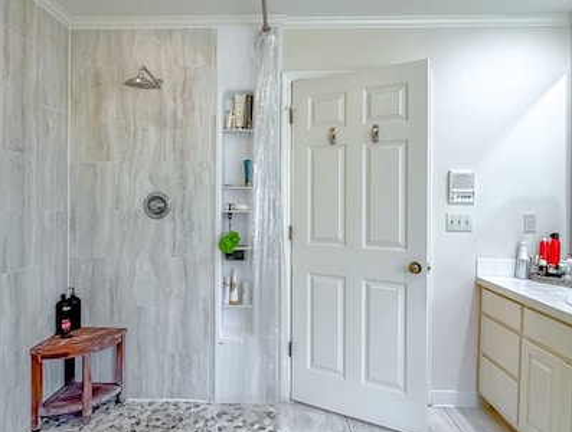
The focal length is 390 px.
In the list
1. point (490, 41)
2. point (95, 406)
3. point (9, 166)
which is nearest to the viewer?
point (9, 166)

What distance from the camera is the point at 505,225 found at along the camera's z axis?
2.61 m

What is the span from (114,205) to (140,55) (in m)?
0.96

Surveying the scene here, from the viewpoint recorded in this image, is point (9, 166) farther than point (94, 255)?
No

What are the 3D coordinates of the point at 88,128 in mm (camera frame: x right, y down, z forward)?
(-1252, -551, 2288)

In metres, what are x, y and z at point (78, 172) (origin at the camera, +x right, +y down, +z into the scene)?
(-1.32, -0.28, 2.29)

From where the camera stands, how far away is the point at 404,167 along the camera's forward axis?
222cm

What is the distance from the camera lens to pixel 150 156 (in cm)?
234

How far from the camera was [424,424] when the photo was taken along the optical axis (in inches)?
86.7

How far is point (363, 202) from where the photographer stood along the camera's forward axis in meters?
2.31

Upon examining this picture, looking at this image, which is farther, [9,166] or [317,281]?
[317,281]

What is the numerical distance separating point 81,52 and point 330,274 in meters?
2.08

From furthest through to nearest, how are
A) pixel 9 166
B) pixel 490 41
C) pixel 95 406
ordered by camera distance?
1. pixel 490 41
2. pixel 95 406
3. pixel 9 166

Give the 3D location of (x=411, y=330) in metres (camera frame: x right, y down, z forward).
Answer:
(0.65, 0.61, 2.23)

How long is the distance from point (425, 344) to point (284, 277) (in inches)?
32.8

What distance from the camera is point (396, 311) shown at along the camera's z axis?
7.40ft

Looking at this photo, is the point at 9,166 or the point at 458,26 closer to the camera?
the point at 9,166

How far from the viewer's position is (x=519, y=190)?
2611 millimetres

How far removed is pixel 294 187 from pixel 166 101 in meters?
0.97

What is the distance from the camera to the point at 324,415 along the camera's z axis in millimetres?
2377

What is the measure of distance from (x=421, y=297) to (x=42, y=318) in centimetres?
208

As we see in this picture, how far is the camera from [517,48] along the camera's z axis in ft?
8.55

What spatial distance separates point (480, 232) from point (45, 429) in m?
2.76
